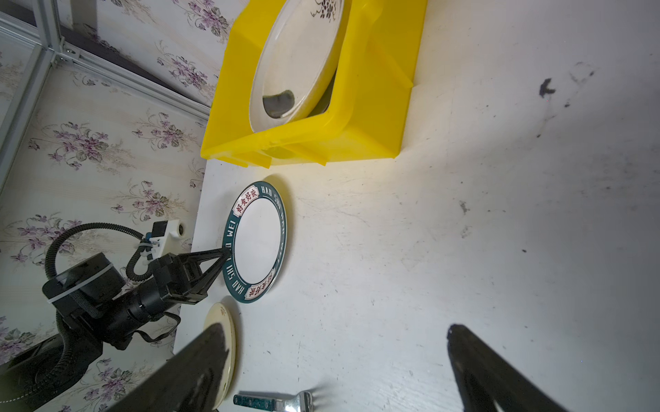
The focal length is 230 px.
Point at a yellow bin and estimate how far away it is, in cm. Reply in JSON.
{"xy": [358, 129], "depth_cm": 17.7}
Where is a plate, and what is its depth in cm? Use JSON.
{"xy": [255, 228], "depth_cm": 41.0}
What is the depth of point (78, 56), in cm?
60.2
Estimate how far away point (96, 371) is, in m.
0.567
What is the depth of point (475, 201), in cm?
17.2
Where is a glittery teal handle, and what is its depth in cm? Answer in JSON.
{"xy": [246, 399], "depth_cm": 32.1}
